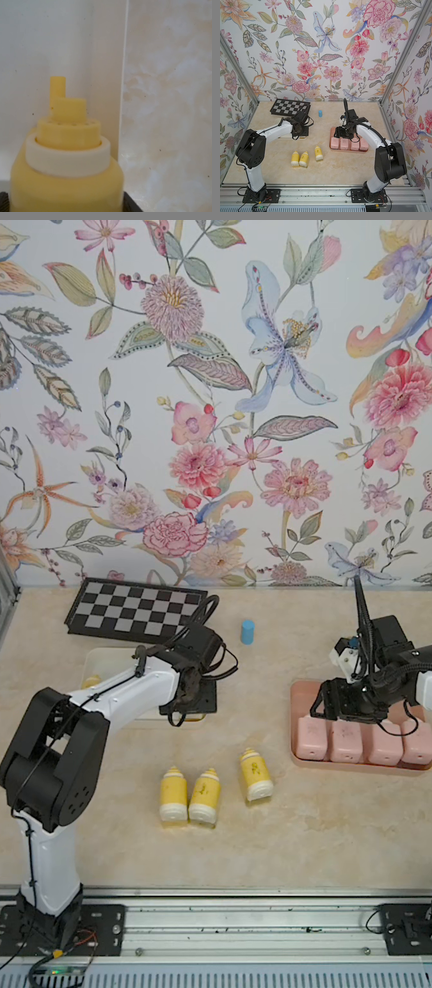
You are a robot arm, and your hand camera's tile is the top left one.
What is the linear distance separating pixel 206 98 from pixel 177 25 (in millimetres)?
62

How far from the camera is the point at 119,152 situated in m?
0.147

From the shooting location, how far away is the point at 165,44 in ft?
0.498

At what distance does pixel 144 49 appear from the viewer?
0.481 feet

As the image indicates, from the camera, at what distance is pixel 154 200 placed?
0.161 metres

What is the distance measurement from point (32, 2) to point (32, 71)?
4.7 cm

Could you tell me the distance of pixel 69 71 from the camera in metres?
0.127

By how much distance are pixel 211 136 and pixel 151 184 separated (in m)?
0.065

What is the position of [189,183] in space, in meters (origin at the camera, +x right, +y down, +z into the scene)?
(0.069, 0.063, 0.170)

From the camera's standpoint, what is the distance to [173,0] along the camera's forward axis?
0.151 metres

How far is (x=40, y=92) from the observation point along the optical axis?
121mm

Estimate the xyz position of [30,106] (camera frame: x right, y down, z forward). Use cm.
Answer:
(-5.7, 0.0, 11.9)

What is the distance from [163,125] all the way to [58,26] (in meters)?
0.113

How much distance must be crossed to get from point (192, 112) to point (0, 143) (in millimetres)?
159

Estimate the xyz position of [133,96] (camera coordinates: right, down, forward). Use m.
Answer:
(0.020, -0.007, 0.147)

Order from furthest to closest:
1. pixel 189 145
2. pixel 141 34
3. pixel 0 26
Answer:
pixel 189 145 > pixel 141 34 > pixel 0 26

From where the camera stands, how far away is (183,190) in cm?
16.8

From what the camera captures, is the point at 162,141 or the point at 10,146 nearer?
the point at 10,146

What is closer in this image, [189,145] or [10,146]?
[10,146]

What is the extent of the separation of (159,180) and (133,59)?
99 mm

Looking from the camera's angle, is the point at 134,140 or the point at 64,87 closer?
the point at 64,87

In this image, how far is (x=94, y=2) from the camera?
0.130 meters

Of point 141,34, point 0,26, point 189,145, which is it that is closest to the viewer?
point 0,26
